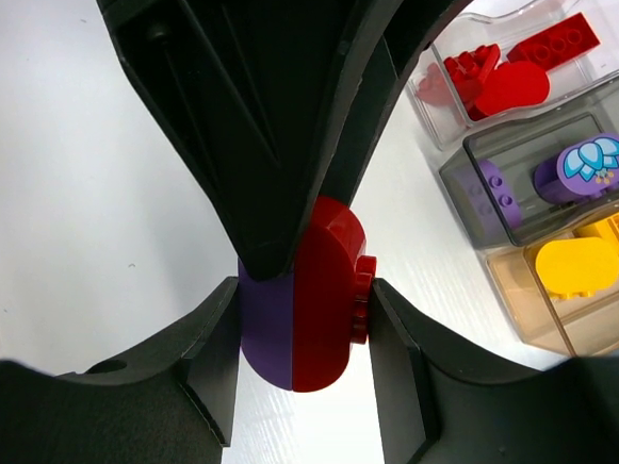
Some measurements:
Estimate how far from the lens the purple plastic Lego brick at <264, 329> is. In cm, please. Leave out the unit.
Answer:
13.8
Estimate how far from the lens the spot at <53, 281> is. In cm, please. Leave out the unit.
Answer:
31.3
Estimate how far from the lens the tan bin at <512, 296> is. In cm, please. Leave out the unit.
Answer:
30.7
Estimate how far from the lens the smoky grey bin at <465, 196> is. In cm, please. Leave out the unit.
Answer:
31.1
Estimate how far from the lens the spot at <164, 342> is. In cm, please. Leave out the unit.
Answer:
8.9
